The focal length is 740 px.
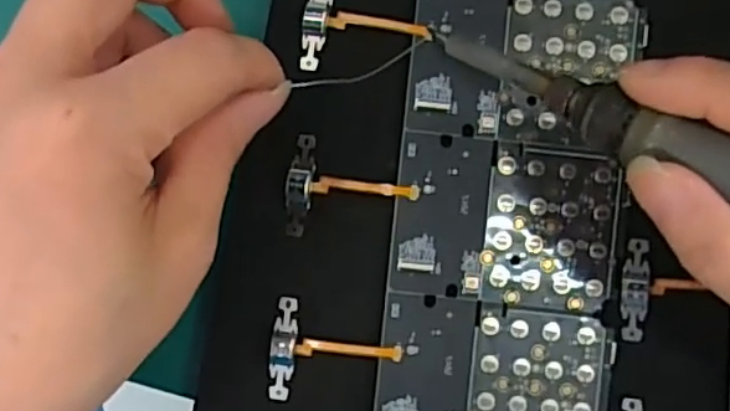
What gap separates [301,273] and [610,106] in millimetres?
117

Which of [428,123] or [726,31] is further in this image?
[726,31]

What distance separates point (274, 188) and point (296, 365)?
63 millimetres

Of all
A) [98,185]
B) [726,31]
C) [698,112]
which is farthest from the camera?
[726,31]

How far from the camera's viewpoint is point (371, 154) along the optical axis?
259 millimetres

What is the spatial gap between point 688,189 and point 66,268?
148mm

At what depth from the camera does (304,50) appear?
0.257m

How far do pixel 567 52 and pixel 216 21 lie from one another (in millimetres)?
126

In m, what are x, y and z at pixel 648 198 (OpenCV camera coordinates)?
(0.072, -0.002, 0.193)

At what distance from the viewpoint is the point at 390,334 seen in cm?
25.9

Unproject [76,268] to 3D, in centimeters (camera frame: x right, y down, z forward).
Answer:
(-6.4, 1.4, 16.1)

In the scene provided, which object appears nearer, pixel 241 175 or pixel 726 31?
pixel 241 175

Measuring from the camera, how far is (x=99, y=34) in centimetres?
17.0

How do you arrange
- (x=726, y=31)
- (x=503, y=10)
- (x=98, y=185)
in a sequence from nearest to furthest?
(x=98, y=185)
(x=503, y=10)
(x=726, y=31)

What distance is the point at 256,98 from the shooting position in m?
0.208

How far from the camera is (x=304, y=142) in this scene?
10.16 inches

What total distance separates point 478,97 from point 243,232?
3.72 inches

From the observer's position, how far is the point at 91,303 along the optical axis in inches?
6.51

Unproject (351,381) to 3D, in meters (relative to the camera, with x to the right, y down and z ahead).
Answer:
(-0.005, 0.061, 0.260)

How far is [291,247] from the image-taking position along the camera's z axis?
0.260m

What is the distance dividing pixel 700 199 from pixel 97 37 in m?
0.150

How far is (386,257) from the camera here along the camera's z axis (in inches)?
10.19

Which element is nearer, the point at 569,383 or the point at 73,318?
the point at 73,318
